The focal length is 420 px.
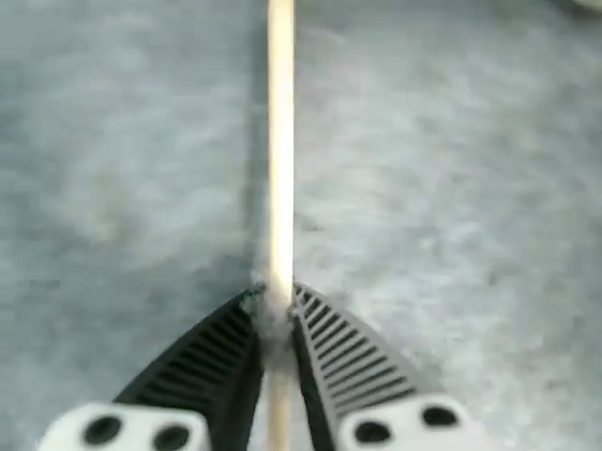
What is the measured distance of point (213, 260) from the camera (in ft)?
0.421

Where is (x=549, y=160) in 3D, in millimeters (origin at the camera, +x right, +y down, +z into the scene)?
(65, -17, 111)

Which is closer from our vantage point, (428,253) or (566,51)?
(566,51)

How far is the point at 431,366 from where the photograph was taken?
0.441 ft

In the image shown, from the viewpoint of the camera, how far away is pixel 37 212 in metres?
0.128

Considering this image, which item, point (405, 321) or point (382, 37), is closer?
point (382, 37)

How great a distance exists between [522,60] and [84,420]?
120mm

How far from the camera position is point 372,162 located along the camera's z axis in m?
0.114

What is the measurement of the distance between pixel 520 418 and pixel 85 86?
164mm

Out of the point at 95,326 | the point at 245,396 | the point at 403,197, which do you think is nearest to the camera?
the point at 245,396

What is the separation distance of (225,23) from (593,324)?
0.133 meters

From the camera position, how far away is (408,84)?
10.7cm

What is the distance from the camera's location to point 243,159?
0.117 m

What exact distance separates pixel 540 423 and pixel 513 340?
3.4 cm

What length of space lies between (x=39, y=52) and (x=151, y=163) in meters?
0.039

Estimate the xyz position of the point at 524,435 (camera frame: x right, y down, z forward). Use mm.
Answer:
(73, 70, 140)

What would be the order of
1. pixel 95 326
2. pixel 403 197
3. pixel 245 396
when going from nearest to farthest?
pixel 245 396 < pixel 403 197 < pixel 95 326

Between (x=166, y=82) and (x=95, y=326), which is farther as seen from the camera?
(x=95, y=326)

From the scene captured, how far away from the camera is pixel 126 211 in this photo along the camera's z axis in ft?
0.411

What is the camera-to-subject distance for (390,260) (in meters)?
0.124

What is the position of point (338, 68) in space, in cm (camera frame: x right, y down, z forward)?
(0.9, -3.9, 10.7)

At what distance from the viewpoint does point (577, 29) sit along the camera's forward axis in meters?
0.100

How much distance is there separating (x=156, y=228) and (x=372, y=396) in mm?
78
